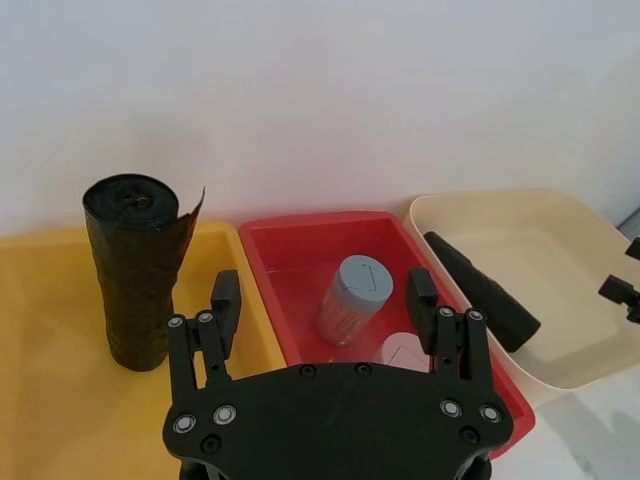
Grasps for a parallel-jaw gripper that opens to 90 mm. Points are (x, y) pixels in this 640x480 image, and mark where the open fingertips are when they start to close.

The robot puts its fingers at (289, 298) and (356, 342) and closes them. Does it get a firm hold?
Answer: No

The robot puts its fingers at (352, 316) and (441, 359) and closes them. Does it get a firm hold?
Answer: No

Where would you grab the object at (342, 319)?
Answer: [[321, 276], [388, 317]]

